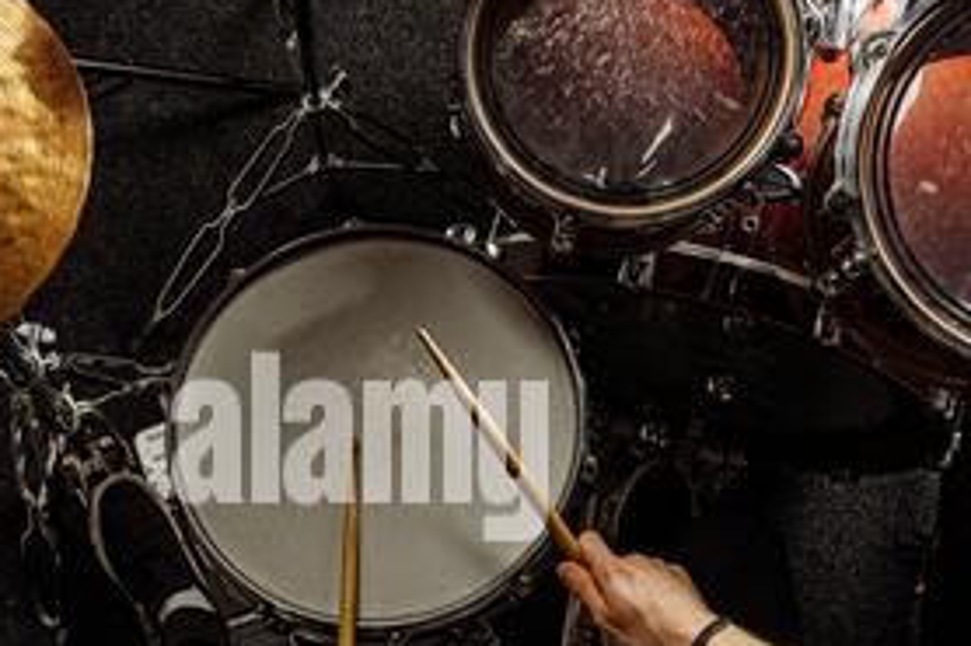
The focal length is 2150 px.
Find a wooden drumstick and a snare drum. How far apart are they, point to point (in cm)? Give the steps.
Wooden drumstick: pixel (347, 637), depth: about 178.3 cm
Snare drum: pixel (354, 371), depth: about 184.8 cm
Difference across the image: about 22.4 cm
Depth difference = 184.8 - 178.3 = 6.5 cm
Total distance = sqrt(difference across the image^2 + depth difference^2) = sqrt(22.4^2 + 6.5^2) = 23.3 cm
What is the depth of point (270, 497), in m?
1.840
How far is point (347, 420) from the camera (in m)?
1.844
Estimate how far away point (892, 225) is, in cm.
167.1
